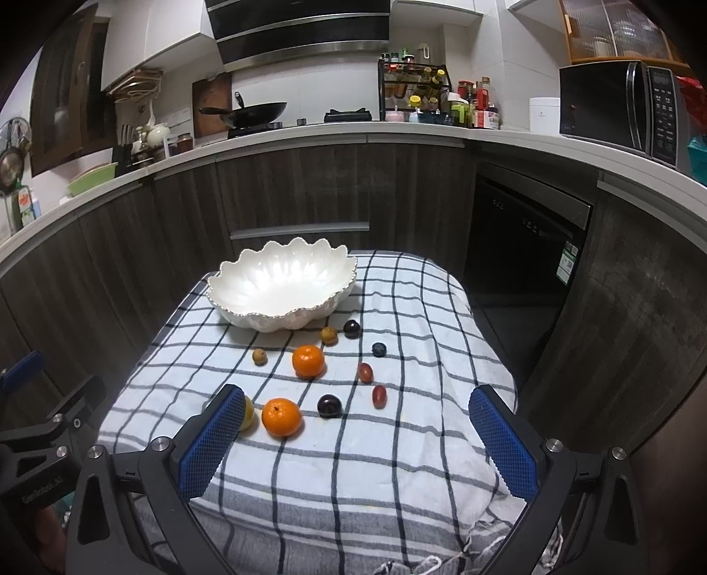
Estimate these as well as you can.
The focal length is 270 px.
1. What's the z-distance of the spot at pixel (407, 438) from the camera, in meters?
0.273
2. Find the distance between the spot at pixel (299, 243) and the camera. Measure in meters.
0.592
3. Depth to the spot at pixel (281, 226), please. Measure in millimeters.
1031
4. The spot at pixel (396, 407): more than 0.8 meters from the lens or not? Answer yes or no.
No
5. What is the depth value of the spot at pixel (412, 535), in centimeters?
17.8
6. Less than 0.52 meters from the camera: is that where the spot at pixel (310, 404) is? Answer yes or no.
Yes
